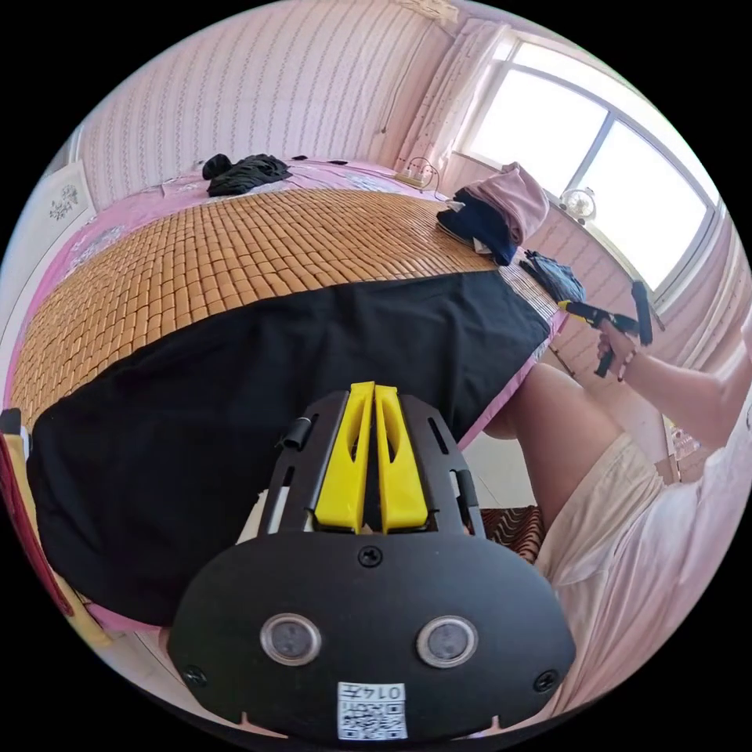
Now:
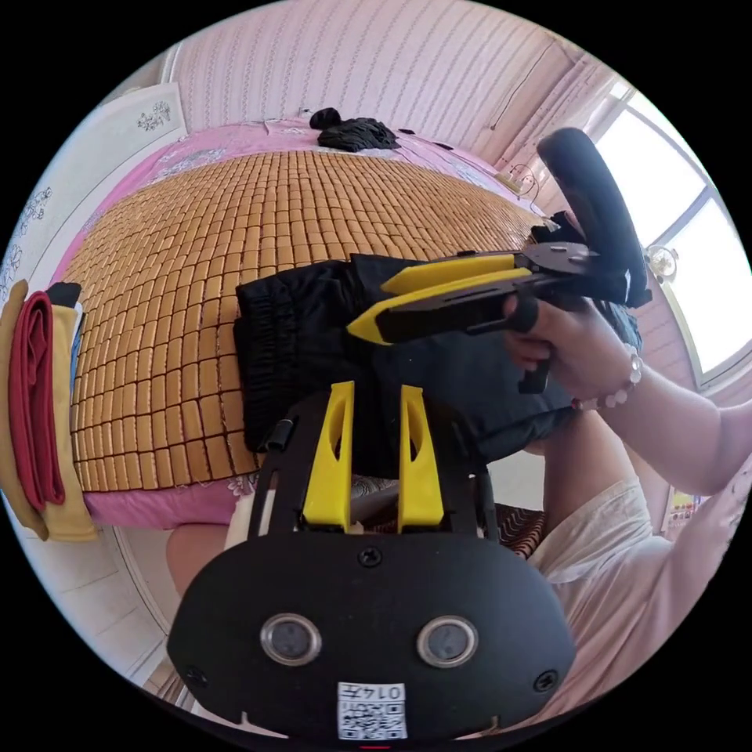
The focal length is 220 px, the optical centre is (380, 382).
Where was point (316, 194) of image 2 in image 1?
[200, 251]
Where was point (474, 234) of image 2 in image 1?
[373, 240]
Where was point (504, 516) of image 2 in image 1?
[498, 517]
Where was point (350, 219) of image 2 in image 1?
[233, 268]
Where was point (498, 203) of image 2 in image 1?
[399, 202]
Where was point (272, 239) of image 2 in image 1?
[158, 316]
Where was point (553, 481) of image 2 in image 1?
[534, 468]
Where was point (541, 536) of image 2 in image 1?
[540, 533]
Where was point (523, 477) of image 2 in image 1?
[510, 458]
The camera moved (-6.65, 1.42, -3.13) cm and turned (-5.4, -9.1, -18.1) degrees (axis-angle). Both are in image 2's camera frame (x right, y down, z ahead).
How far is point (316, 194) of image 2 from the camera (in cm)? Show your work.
Same point in image 1: (200, 251)
Lens distortion: too large to triangulate
Depth ≈ 32.4 cm
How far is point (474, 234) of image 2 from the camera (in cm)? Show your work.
Same point in image 1: (373, 240)
Lens distortion: too large to triangulate
Depth ≈ 43.5 cm
